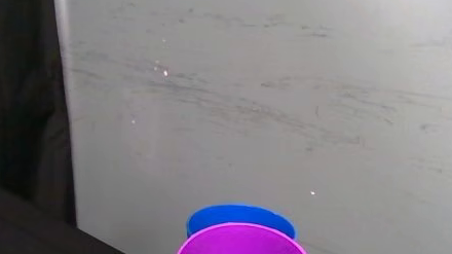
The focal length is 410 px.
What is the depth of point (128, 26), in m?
0.800
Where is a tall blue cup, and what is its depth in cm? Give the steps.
Position in the image: (205, 217)
Edges: (188, 220), (289, 222)
Size in pixels = √((289 - 188)² + (222 - 220)²) = 101 px
Real size ≈ 6.2 cm
Depth = focal length × real size / size in pixels = 410 × 6.2 / 101 = 25.2 cm
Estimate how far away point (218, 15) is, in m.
0.671
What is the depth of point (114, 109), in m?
0.882
